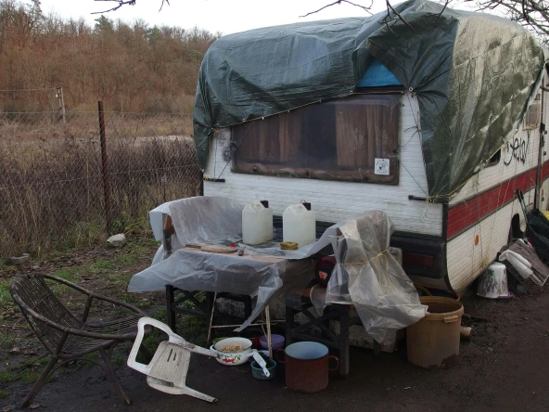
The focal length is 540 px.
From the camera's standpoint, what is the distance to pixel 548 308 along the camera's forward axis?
5.45 meters

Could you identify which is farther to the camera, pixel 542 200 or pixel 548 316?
pixel 542 200

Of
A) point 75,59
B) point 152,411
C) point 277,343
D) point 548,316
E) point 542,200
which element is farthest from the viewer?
point 75,59

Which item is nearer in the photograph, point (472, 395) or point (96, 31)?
point (472, 395)

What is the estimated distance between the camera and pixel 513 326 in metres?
4.99

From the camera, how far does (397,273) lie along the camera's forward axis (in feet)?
13.3

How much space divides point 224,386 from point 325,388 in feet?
2.40

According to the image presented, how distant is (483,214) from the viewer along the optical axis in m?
5.15

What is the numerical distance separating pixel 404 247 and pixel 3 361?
3.33 m

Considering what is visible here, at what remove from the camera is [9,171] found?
716 cm

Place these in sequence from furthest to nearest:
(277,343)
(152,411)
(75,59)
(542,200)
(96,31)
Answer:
(96,31) → (75,59) → (542,200) → (277,343) → (152,411)

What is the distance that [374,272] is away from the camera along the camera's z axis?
3.82 m

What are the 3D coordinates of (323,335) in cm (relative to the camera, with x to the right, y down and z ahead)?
(39, 103, 429)

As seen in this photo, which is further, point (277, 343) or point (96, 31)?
point (96, 31)

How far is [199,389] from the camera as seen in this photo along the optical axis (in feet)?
12.9

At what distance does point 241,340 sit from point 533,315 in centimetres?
296

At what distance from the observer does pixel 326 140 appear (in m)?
4.73

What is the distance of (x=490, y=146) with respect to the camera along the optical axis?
4.80m

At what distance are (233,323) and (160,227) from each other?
1.19 metres

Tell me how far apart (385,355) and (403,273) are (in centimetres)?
79

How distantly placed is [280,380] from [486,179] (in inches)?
109

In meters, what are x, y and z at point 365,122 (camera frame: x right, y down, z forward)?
(0.77, -0.71, 4.47)

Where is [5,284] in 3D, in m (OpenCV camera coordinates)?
(-2.90, 0.84, 5.95)
